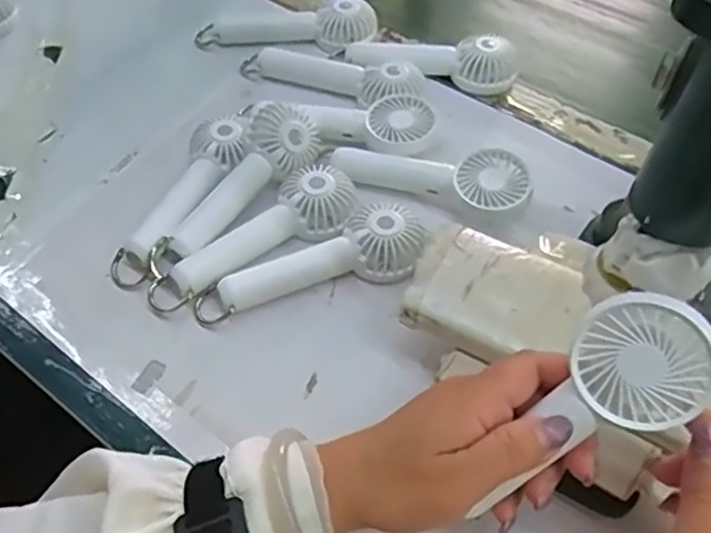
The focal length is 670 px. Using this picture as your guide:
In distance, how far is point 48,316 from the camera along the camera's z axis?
45.0 centimetres

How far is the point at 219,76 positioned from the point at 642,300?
43.4 cm

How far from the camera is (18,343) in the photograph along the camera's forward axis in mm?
432

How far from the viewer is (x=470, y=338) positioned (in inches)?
15.63

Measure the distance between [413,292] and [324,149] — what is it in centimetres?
17.7

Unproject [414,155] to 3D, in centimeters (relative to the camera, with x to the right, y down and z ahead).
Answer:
(4.5, -8.6, 52.5)

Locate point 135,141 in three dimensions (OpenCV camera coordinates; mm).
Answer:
(-180, -103, 543)

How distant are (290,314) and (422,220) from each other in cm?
11.7

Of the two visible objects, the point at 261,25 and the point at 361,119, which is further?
the point at 261,25

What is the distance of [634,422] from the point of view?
0.978 ft

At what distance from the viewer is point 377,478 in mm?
304

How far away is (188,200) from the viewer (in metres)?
0.48

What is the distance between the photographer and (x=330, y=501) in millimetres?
313

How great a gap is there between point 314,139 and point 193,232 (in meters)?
0.12

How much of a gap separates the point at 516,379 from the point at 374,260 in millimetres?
163

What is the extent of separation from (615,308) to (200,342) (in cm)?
25.9

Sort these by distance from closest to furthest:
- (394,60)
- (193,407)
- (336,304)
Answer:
(193,407), (336,304), (394,60)

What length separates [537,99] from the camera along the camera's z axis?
1.956ft

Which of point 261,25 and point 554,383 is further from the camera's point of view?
point 261,25

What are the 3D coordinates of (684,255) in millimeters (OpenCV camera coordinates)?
(141, -5, 299)

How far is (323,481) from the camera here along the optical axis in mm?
317

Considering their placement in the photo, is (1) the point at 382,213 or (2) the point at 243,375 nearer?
(2) the point at 243,375

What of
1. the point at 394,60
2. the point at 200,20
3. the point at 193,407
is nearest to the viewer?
the point at 193,407
